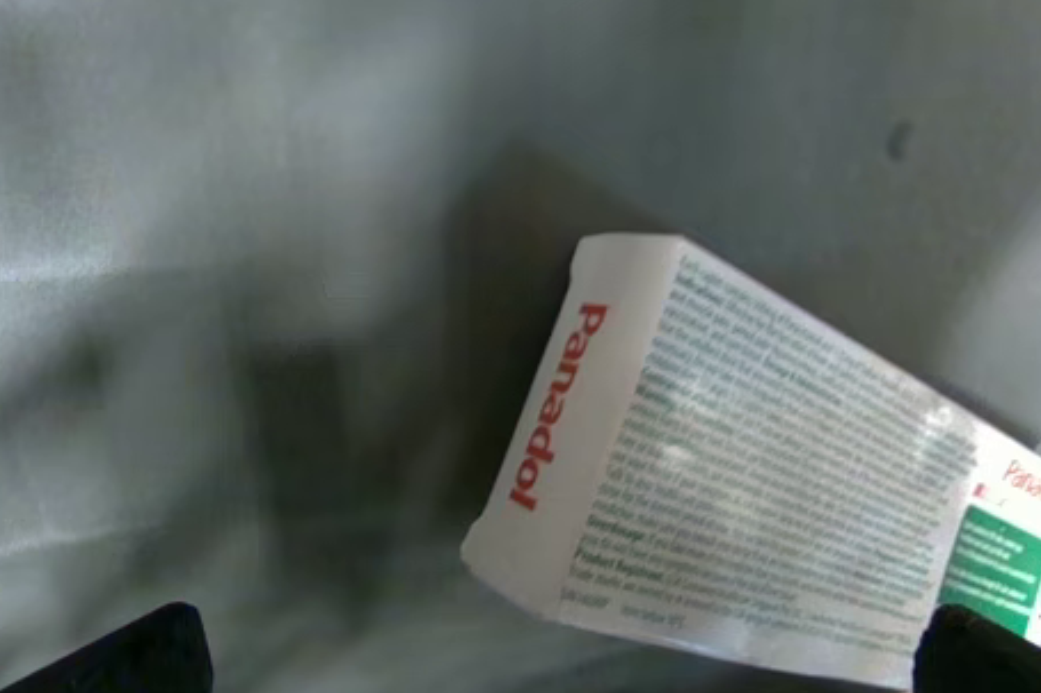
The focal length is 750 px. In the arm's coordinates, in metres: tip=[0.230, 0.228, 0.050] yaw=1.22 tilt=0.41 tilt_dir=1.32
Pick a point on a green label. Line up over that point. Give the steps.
Green label: at (1000, 554)
Where the gripper would land: (523, 600)
Offset right in the image ≈ 0.096 m
Offset up in the image ≈ -0.017 m, after correcting for the viewing angle (in raw pixels, the point is above the landing spot)
Image right, in the arm's axes = (cos(yaw), sin(yaw)) = (cos(1.22), sin(1.22)) = (0.344, 0.939)
Image up, in the arm's axes = (-sin(yaw), cos(yaw)) = (-0.939, 0.344)
Move = offset right × image right + offset up × image up = 0.096 × (0.344, 0.939) + (-0.017) × (-0.939, 0.344) = (0.049, 0.084) m
New position = tip + move = (0.230, 0.228) + (0.049, 0.084) = (0.279, 0.312) m
Distance to move = √(0.049² + 0.084²) = 0.097 m
Lined up before moving (within 0.02 m)? 0.097 ≥ 0.02, so no
